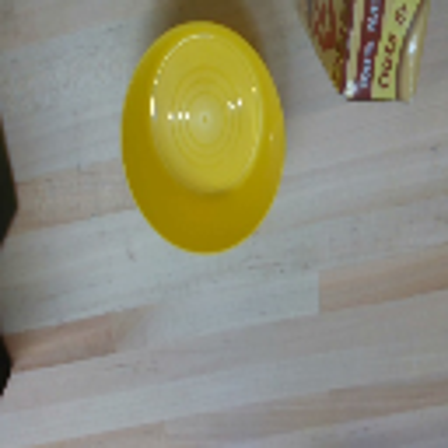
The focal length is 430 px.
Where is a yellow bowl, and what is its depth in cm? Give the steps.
Position in the image: (204, 124)
Opposite edges: (124, 136), (281, 136)
Apparent size = 281 - 124 = 157 px
Real size: about 11.6 cm
Distance from the camera = focal length * real size / apparent size = 430 * 11.6 / 157 = 31.8 cm
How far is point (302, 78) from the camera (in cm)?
32.7
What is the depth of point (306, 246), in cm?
37.7
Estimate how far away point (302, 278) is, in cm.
38.8
